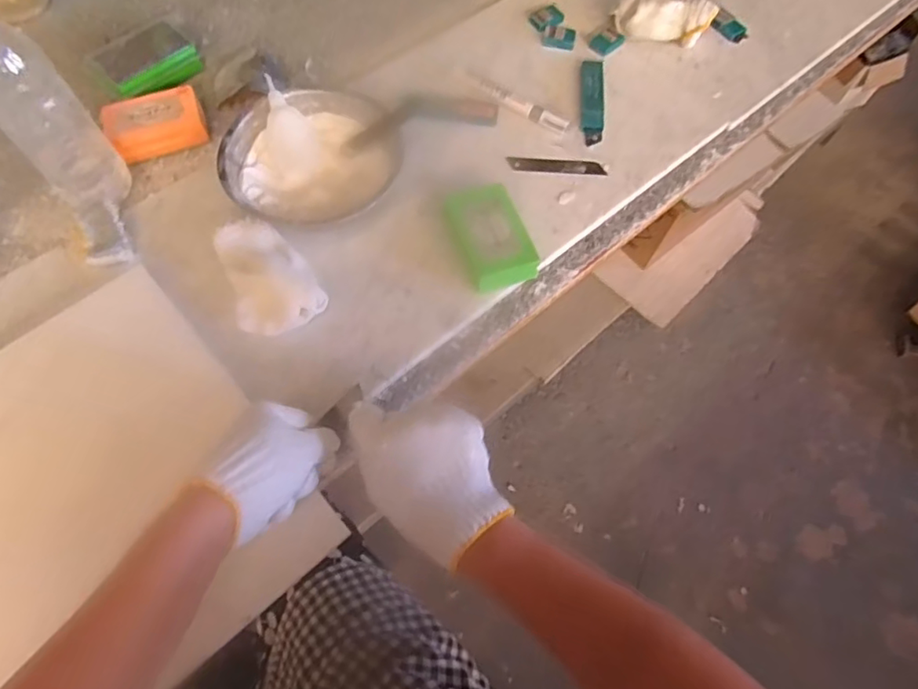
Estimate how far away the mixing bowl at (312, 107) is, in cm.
55.3
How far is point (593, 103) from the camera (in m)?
0.622
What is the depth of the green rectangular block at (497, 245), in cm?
53.0
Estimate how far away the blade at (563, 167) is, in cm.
59.3
